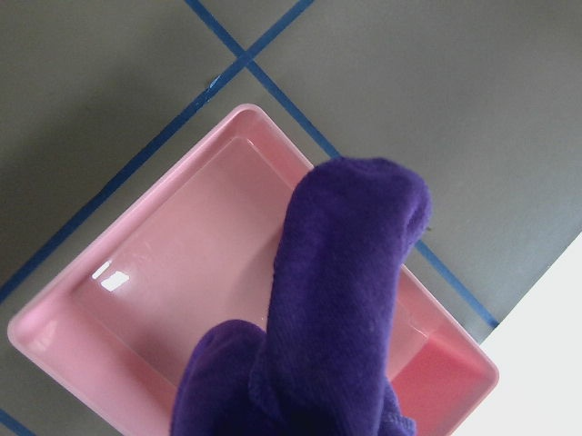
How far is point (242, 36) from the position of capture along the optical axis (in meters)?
0.405

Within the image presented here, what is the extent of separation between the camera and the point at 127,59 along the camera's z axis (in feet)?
1.272

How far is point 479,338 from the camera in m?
0.479

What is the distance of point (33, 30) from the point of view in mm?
371

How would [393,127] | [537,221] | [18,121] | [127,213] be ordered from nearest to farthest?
[127,213]
[18,121]
[393,127]
[537,221]

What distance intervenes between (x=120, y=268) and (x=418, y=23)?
15.30 inches

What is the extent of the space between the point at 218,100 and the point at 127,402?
284mm

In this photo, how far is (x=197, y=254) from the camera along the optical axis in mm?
411

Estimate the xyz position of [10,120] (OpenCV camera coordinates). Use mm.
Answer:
(-252, -86, 374)

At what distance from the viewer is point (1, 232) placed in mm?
380

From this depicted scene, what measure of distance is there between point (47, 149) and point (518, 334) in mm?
534

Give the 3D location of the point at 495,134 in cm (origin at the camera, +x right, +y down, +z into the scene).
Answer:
(22.4, -9.0, 46.4)

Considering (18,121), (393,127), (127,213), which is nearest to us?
(127,213)

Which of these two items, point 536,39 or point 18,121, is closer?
point 18,121

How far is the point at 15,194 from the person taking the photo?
0.380 metres

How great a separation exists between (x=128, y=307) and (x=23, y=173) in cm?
15.5

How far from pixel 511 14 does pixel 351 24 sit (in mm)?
183

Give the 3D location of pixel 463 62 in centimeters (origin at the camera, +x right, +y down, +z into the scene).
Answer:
(18.3, -16.6, 45.0)

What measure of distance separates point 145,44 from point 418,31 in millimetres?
274

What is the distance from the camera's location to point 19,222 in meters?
0.383

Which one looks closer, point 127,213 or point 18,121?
point 127,213

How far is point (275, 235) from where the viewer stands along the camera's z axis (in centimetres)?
42.2

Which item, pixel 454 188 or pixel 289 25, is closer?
pixel 289 25
